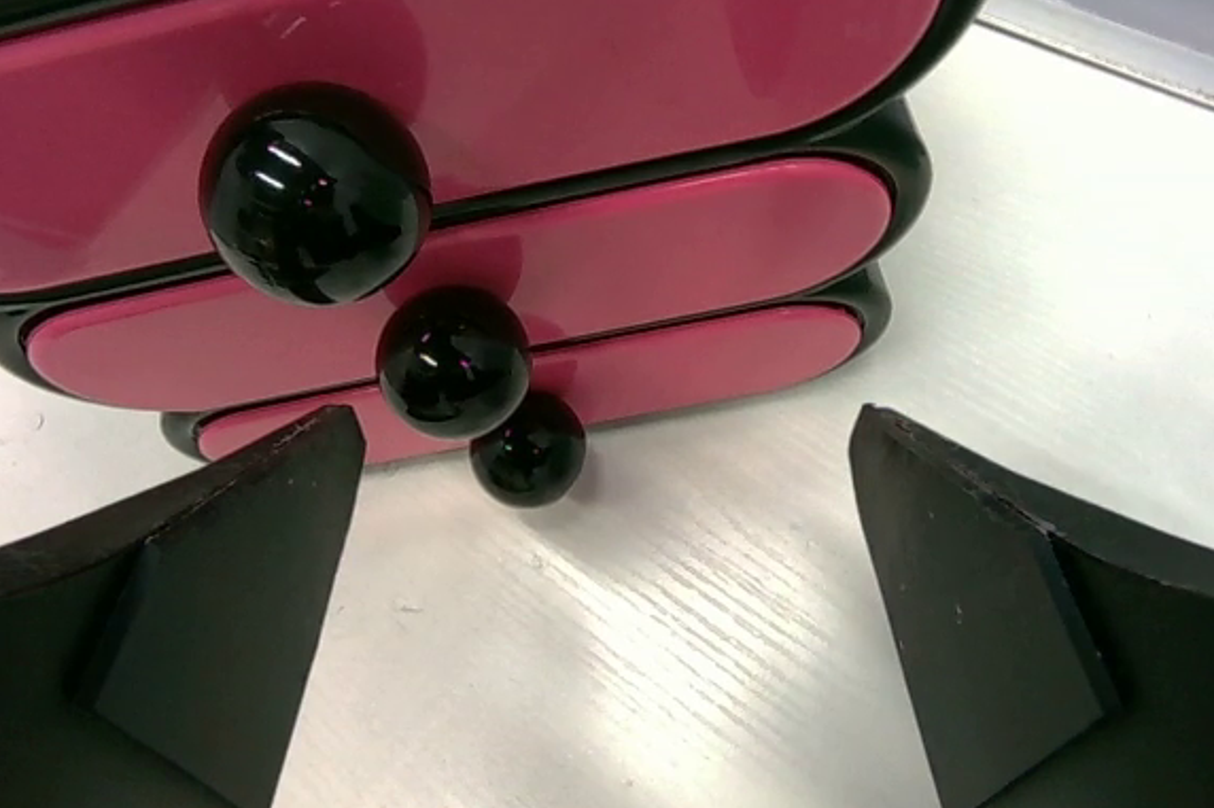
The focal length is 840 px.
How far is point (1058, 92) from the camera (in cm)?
27.9
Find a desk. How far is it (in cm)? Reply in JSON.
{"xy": [1117, 266], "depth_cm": 24.8}
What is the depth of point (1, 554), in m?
0.083
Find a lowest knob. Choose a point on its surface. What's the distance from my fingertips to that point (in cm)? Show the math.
Where the fingertips would meet: at (599, 423), depth ≈ 14.9 cm
Lowest knob: at (525, 450), depth ≈ 19.9 cm
Ahead = object depth - fingertip depth = 19.9 - 14.9 = 5.0 cm
Right of the fingertips ≈ -1.8 cm
Down from the fingertips ≈ 1.4 cm
Distance = √(ahead² + right² + down²) = √(5.0² + (-1.8)² + 1.4²) = 5.5 cm
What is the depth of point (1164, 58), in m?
0.280
